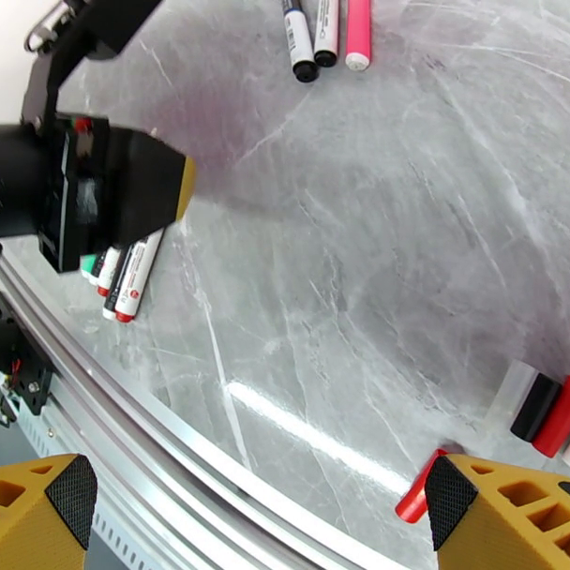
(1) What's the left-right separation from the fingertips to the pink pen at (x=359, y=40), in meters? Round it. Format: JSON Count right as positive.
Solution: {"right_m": 0.06}
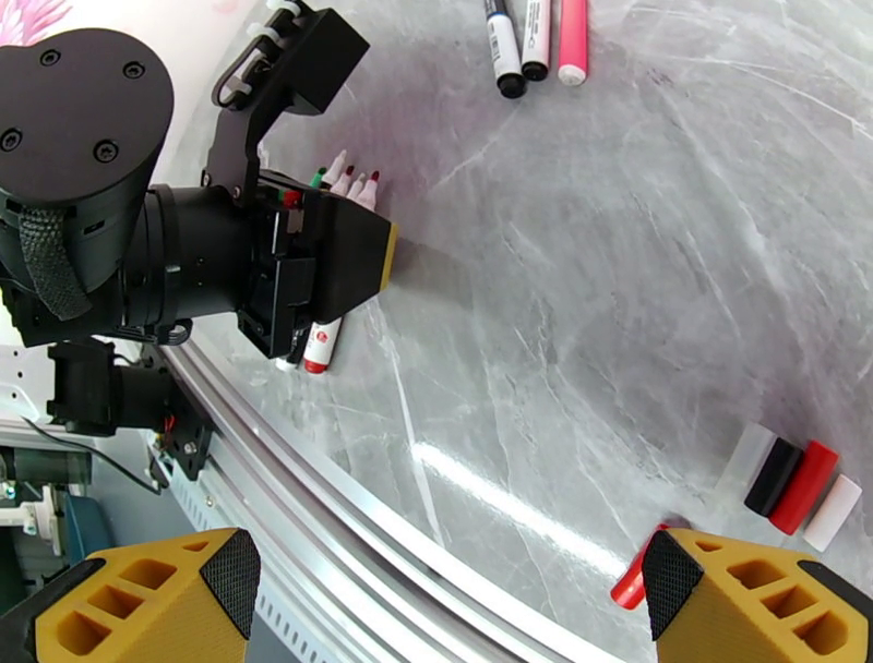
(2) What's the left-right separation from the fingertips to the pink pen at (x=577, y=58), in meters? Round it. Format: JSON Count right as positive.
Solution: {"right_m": 0.07}
